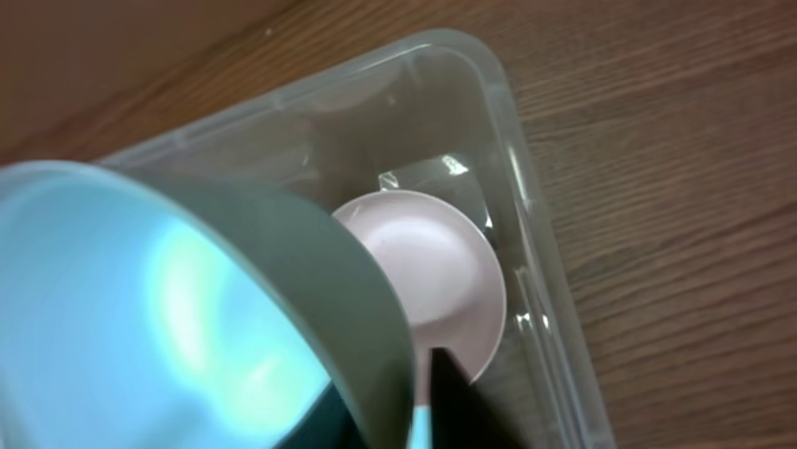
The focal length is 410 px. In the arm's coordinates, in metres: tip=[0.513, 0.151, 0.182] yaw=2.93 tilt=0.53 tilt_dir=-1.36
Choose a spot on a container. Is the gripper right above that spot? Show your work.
Container: at (400, 120)
Spot straight below the gripper: (455, 292)
Offset right in the image ≈ -0.024 m
Offset up in the image ≈ 0.093 m
Image right, in the arm's axes = (cos(yaw), sin(yaw)) = (cos(2.93), sin(2.93)) = (-0.978, 0.210)
Image up, in the arm's axes = (-sin(yaw), cos(yaw)) = (-0.210, -0.978)
Move = offset right * image right + offset up * image up = -0.024 * (-0.978, 0.210) + 0.093 * (-0.210, -0.978) = (0.004, -0.096) m
New position = tip + move = (0.513, 0.151) + (0.004, -0.096) = (0.517, 0.055) m
Length of the move = sqrt(0.004^2 + (-0.096)^2) = 0.096 m
Lined up (within 0.02 m)? 0.096 >= 0.02, so no
